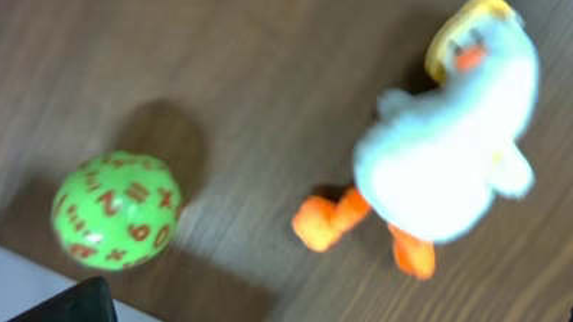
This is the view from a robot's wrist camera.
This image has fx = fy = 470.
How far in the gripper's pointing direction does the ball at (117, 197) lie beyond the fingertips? 5.2 in ahead.
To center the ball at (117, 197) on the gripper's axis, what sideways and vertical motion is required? It's 4.7 in to the left and 2.4 in down in the gripper's frame.
